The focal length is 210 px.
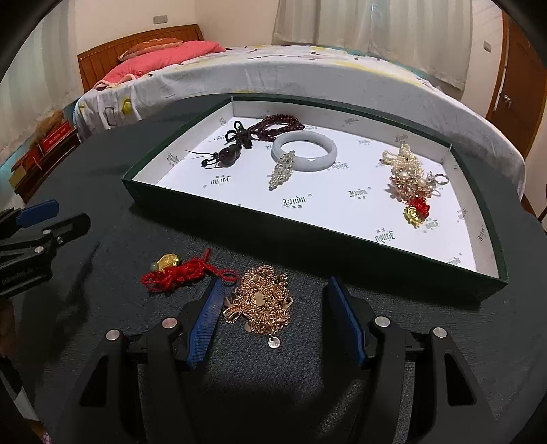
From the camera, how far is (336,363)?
0.094m

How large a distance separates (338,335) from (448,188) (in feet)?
0.713

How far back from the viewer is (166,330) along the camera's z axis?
67 mm

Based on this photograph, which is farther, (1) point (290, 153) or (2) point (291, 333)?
(1) point (290, 153)

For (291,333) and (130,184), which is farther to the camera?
(130,184)

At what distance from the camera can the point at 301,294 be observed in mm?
122

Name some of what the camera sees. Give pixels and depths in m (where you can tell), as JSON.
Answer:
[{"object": "green tray", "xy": [239, 218], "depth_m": 0.124}, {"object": "dark desk", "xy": [490, 341]}, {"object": "gold chain necklace", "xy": [265, 300]}]

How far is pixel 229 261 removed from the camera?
0.446ft

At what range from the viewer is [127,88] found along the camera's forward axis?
528mm

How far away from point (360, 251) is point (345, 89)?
424 millimetres

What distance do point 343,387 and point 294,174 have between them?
174mm

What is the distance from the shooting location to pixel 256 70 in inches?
16.10

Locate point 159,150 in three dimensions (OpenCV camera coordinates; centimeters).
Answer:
(-12.0, -8.0, 18.0)

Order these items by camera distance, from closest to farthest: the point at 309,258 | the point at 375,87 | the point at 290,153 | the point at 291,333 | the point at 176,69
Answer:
the point at 291,333 → the point at 309,258 → the point at 290,153 → the point at 375,87 → the point at 176,69

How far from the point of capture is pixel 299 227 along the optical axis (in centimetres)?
11.1

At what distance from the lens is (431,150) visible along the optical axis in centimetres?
21.3

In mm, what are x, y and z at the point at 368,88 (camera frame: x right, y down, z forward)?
(199, -304, 349)

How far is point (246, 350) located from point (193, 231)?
9.5cm
